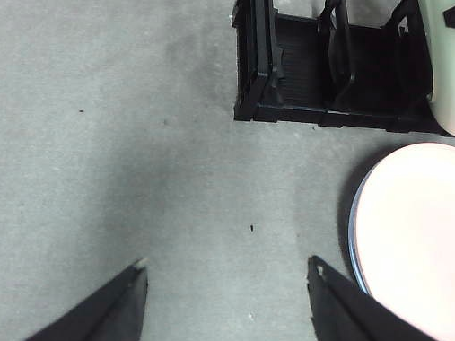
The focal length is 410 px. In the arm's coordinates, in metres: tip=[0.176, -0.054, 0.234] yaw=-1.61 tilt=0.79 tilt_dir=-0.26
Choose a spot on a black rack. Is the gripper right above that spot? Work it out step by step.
Black rack: at (324, 71)
Where the gripper would land: (171, 319)
Error right in the picture ≈ 0.140 m
Error up in the picture ≈ 0.235 m
Picture right, in the arm's axes = (cos(yaw), sin(yaw)) = (cos(-1.61), sin(-1.61)) = (-0.039, -0.999)
Picture up, in the arm's axes = (-sin(yaw), cos(yaw)) = (0.999, -0.039)
Move = error right * picture right + error up * picture up = 0.140 * (-0.039, -0.999) + 0.235 * (0.999, -0.039) = (0.229, -0.149) m
Target = tip + move = (0.176, -0.054) + (0.229, -0.149) = (0.405, -0.203) m
Length of the move = sqrt(0.229^2 + (-0.149)^2) = 0.273 m
Lined up (within 0.02 m)? 0.273 >= 0.02, so no
